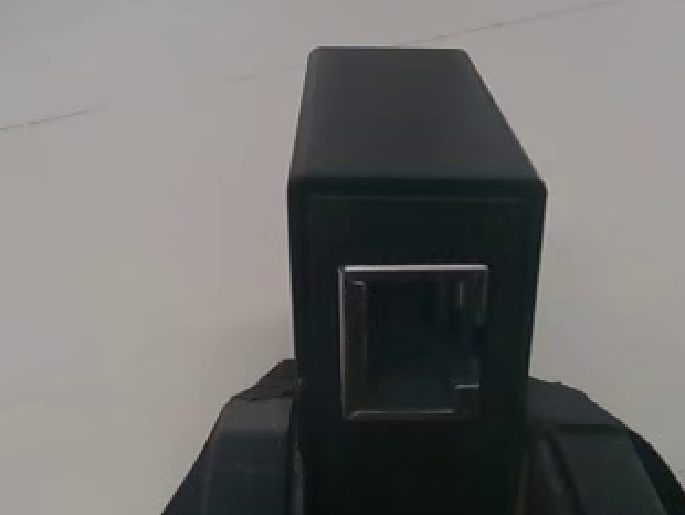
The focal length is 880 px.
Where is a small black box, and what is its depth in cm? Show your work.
Pixel: (416, 186)
Edge pixels: (299, 372), (527, 372)
Span in pixels = 527 − 299 = 228 px
True span ≈ 1.9 cm
Distance = focal length × true span ÷ span in pixels = 880 × 1.9 ÷ 228 = 7.3 cm
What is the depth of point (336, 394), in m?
0.074
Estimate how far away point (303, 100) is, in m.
0.091
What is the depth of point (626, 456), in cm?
7.3
